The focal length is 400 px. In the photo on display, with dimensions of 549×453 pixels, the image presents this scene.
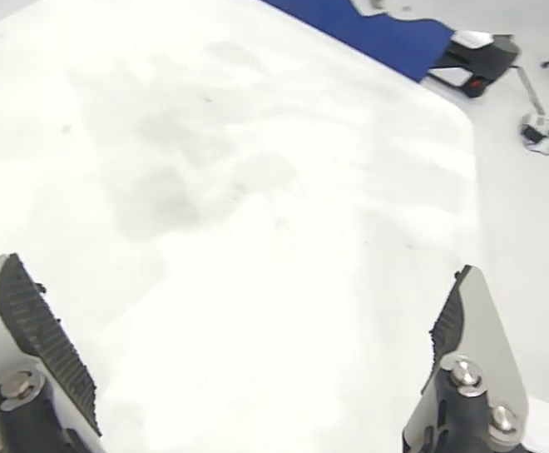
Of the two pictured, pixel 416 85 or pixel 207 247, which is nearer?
pixel 207 247

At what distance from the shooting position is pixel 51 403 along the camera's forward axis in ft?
0.237

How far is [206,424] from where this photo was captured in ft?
0.826

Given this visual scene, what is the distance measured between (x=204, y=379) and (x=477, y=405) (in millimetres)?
223

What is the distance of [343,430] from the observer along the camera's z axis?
27.9cm

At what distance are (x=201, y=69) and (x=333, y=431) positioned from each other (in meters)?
0.425

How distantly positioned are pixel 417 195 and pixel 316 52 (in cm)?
28.4

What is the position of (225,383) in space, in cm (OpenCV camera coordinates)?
(-3.4, 11.1, 27.3)

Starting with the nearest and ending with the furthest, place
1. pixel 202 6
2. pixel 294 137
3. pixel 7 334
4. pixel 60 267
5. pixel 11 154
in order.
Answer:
pixel 7 334 → pixel 60 267 → pixel 11 154 → pixel 294 137 → pixel 202 6

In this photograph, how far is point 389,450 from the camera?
280mm

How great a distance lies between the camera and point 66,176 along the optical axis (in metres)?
0.337

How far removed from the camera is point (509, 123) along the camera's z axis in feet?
8.304

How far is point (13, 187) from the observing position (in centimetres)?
31.2

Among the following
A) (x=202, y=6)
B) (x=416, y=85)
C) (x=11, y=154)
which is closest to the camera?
(x=11, y=154)

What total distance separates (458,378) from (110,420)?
225 mm

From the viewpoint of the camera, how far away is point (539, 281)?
1.686 m

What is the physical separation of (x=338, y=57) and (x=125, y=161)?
41.5 cm

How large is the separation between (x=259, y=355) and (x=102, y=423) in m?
0.116

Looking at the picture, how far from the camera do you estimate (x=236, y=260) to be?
342mm

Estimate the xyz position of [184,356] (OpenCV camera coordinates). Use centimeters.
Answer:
(-6.4, 9.2, 27.5)

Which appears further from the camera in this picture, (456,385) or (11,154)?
(11,154)

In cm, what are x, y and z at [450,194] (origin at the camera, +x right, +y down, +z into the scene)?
(22.7, -4.1, 52.0)

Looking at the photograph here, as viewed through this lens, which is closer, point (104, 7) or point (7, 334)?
point (7, 334)
